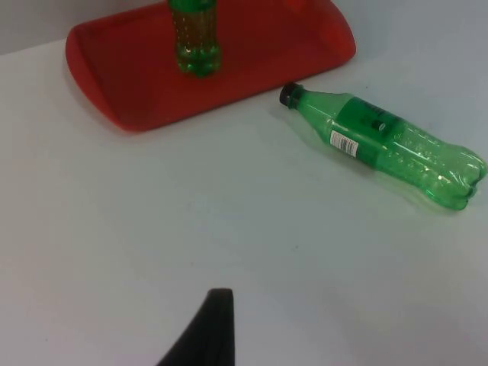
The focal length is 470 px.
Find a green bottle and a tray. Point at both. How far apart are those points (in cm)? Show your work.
Green bottle: at (375, 136), depth ~ 49.8 cm
Tray: at (277, 42), depth ~ 68.4 cm
Gap in the image plane ~ 18.4 cm
Depth gap = 68.4 - 49.8 = 18.6 cm
Straight-line distance = sqrt(gap in the image plane**2 + depth gap**2) = sqrt(18.4**2 + 18.6**2) = 26.2 cm
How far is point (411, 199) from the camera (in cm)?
50.3
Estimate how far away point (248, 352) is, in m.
0.40
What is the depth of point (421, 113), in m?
0.59
